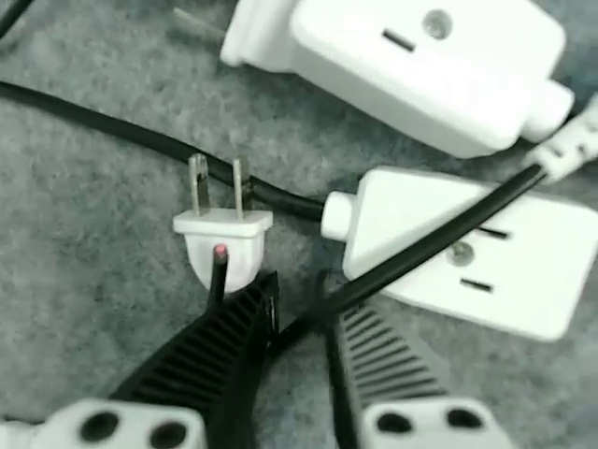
### i need the depth for the loose two-prong plug at pixel [224, 240]
Answer in centimeters. Number only.
10.5

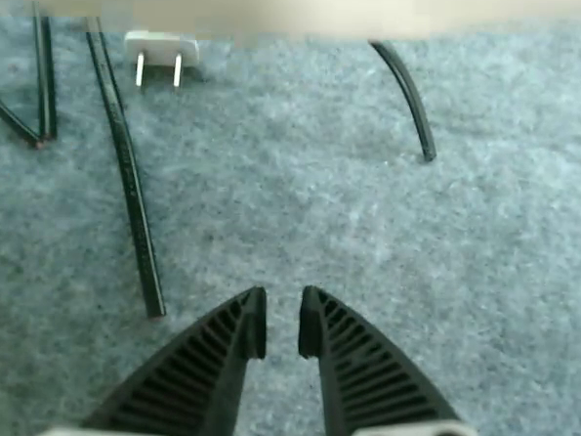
### i need the depth for the two-prong plug at pixel [159, 51]
Answer in centimeters. Number only.
15.3

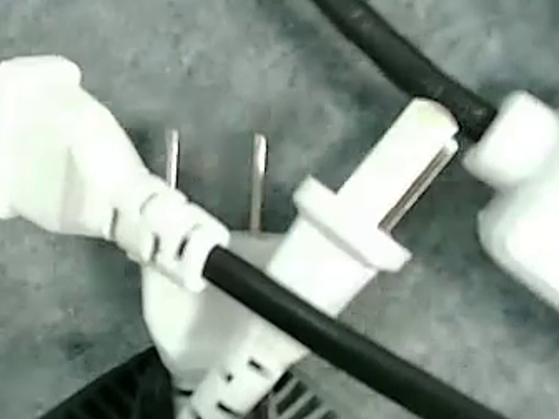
### i need the depth for the plug at pixel [187, 301]
Answer in centimeters. Number only.
10.6

